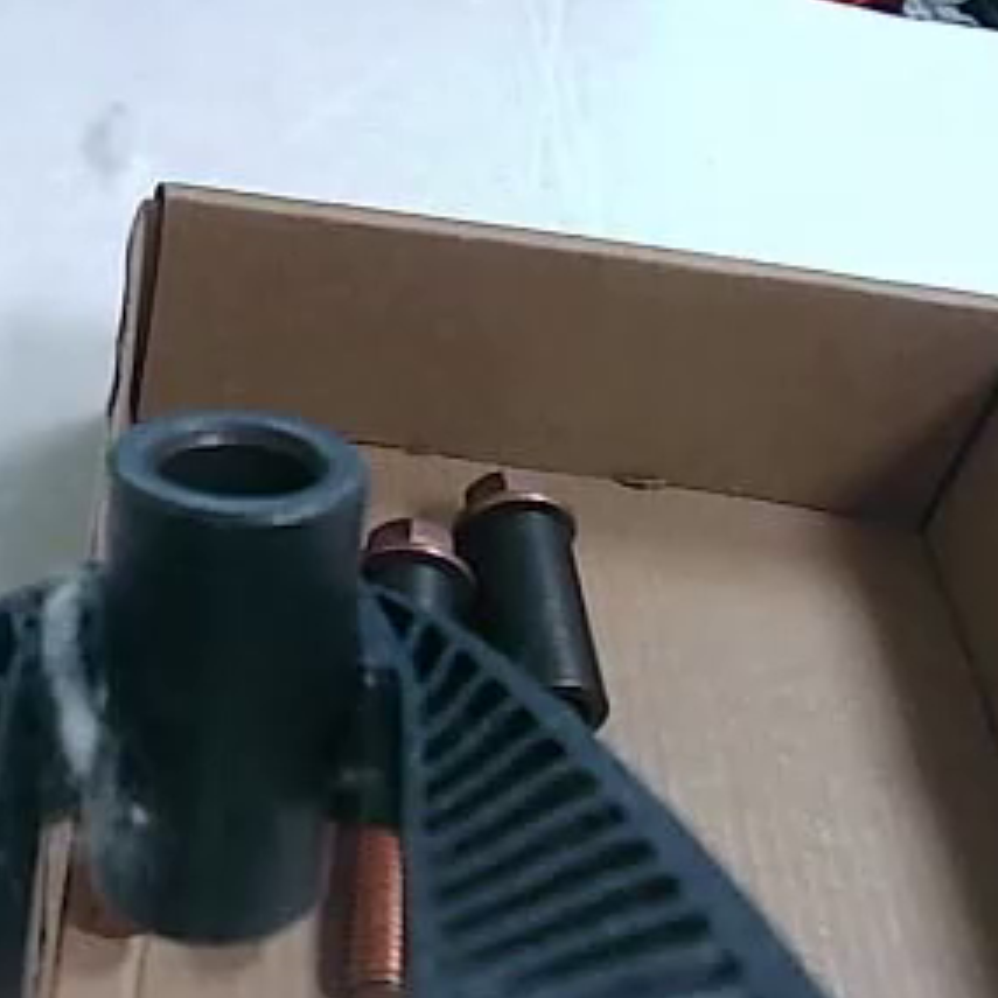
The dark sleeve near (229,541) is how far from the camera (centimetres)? 11.2 centimetres
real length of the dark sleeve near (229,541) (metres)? 0.041 metres
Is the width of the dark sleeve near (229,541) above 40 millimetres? nope
